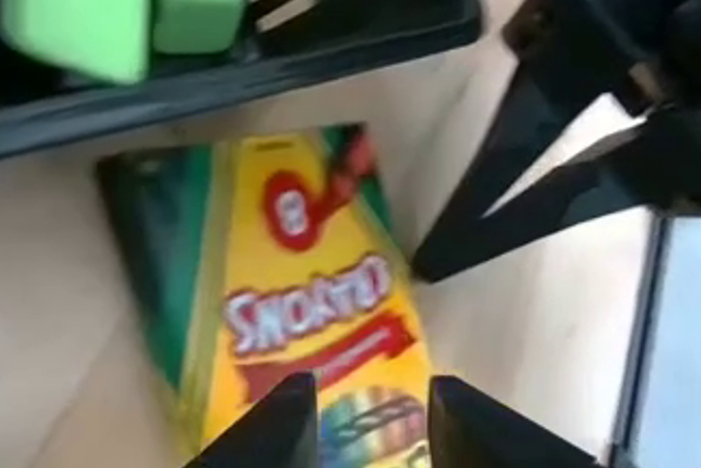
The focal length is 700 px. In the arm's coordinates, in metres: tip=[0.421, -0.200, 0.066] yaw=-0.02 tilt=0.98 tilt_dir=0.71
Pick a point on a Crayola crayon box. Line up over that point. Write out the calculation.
Crayola crayon box: pixel (264, 259)
Where the gripper would land: (220, 410)
Error right in the image ≈ 0.008 m
Error up in the image ≈ 0.031 m
Image right, in the arm's axes = (cos(yaw), sin(yaw)) = (cos(-0.02), sin(-0.02)) = (1.000, -0.020)
Image up, in the arm's axes = (-sin(yaw), cos(yaw)) = (0.020, 1.000)
Move = error right × image right + error up × image up = 0.008 × (1.000, -0.020) + 0.031 × (0.020, 1.000) = (0.009, 0.031) m
New position = tip + move = (0.421, -0.200) + (0.009, 0.031) = (0.430, -0.169) m
Length of the move = √(0.009² + 0.031²) = 0.032 m
Already lined up (within 0.02 m)? 0.032 ≥ 0.02, so no
